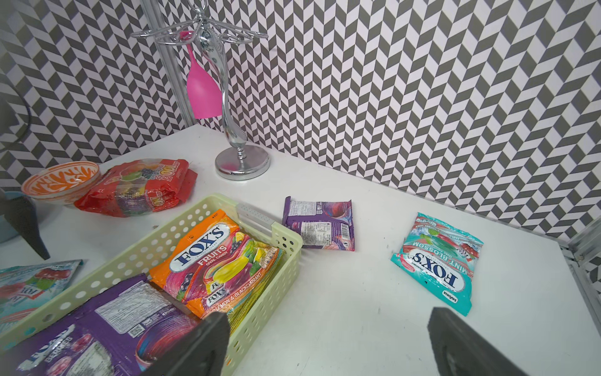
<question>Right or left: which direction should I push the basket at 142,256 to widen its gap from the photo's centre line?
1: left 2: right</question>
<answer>1</answer>
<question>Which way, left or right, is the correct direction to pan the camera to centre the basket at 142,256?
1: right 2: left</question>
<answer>2</answer>
